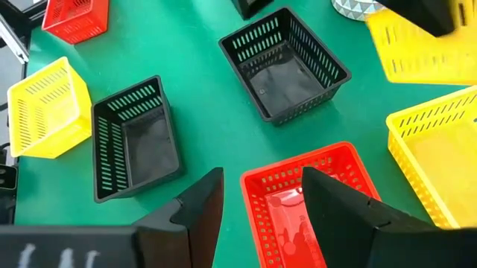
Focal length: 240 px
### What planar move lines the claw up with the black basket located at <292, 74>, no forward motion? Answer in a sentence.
The sideways and vertical offset from the gripper's axis to the black basket located at <292, 74> is 6.4 centimeters to the right and 1.6 centimeters up.

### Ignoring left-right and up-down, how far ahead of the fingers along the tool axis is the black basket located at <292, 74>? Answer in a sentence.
The remaining forward travel before the fingers are even with the black basket located at <292, 74> is 25.9 centimeters.

